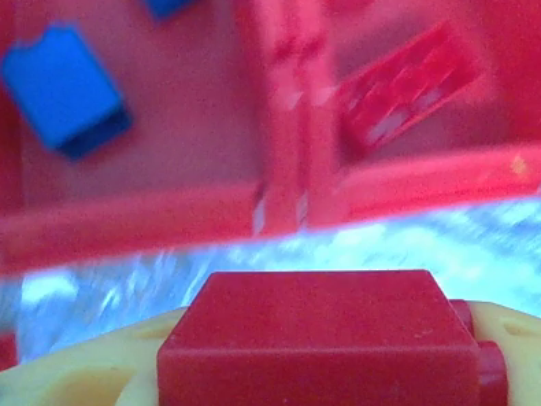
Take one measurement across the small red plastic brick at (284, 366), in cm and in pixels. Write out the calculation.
Actual size ~ 4.3 cm
Edges: (158, 366), (504, 366)
Size in pixels = 504 - 158 = 346 px
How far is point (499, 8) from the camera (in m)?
0.255
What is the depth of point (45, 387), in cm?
6.3
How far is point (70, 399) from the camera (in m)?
0.063
